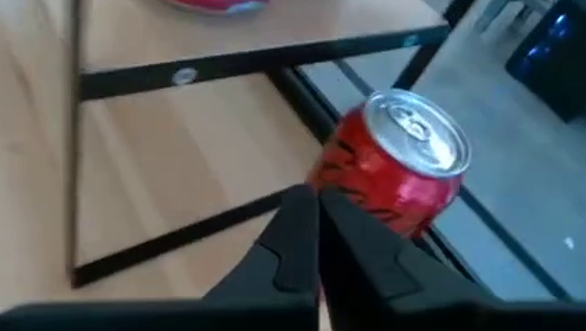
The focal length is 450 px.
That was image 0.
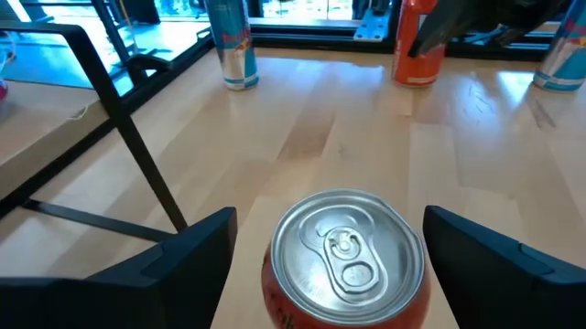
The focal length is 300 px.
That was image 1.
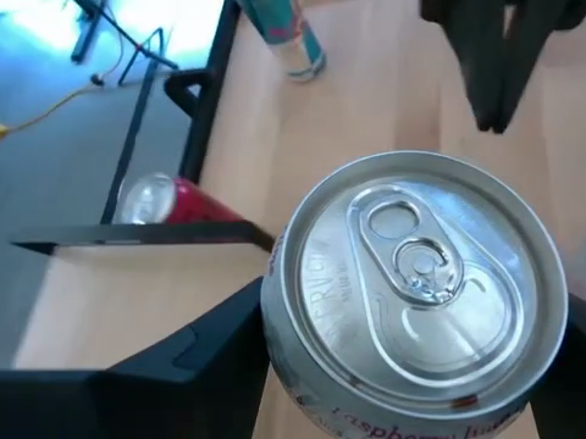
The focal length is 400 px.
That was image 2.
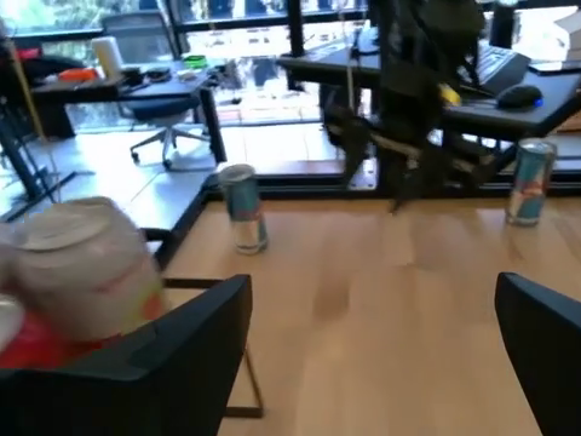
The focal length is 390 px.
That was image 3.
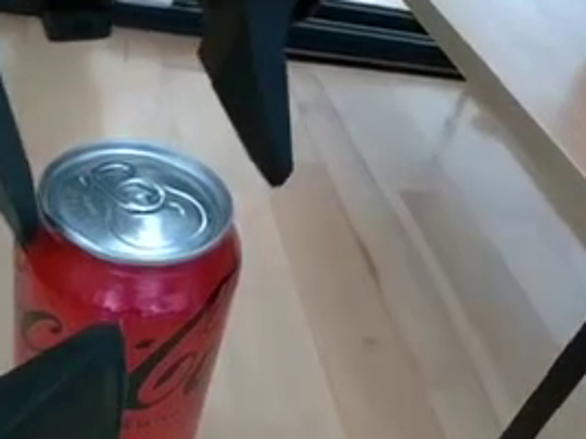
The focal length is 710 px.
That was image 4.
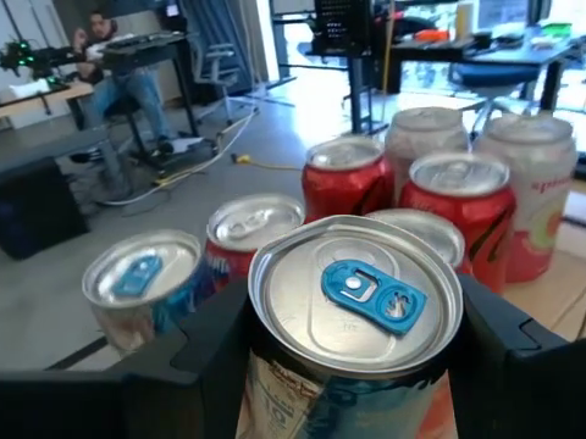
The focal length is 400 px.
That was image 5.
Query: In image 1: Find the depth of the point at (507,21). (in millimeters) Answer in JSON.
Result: {"answer_mm": 172}
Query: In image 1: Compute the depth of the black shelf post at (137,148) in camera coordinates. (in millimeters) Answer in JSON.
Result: {"answer_mm": 179}
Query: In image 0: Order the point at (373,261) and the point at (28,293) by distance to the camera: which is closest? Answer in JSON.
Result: {"answer": "point at (373,261)"}
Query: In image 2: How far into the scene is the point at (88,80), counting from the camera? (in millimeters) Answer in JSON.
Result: {"answer_mm": 2473}
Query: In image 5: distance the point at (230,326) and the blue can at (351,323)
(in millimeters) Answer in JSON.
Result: {"answer_mm": 28}
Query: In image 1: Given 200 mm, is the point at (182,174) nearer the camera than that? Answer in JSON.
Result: {"answer": false}
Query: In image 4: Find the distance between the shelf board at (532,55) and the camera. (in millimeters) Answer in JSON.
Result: {"answer_mm": 299}
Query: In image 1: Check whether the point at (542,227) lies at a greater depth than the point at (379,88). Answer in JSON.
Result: {"answer": false}
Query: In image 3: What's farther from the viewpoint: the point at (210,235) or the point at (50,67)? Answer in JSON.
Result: {"answer": "point at (50,67)"}
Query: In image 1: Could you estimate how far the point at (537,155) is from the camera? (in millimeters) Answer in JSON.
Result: {"answer_mm": 309}
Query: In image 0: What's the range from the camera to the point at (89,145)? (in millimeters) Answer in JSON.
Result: {"answer_mm": 287}
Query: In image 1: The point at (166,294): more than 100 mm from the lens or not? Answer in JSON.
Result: {"answer": false}
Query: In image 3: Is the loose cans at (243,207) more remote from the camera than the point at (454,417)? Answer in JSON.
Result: {"answer": true}
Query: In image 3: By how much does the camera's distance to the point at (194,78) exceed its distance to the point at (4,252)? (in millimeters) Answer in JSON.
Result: {"answer_mm": 1941}
